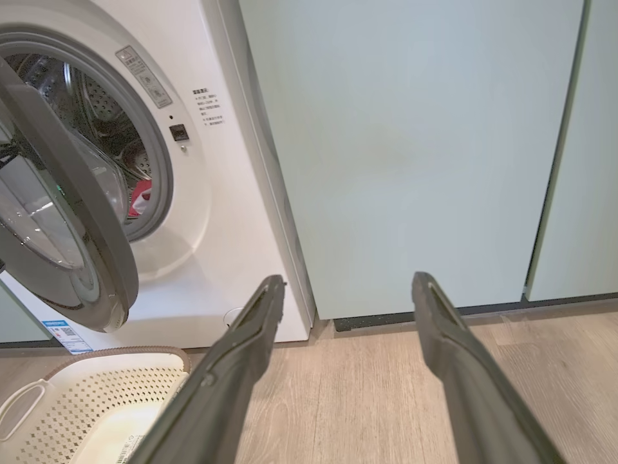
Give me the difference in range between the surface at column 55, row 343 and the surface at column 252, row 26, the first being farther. 0.451 metres.
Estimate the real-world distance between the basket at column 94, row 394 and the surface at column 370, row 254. 0.596 metres.
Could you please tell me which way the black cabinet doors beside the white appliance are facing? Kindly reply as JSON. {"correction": "The cabinet doors are pale green, not black", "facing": "toward the camera"}
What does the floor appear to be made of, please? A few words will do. Wood or wood-look planks
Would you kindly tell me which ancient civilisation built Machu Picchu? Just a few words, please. The Inca civilisation
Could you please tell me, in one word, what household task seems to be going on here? Laundry
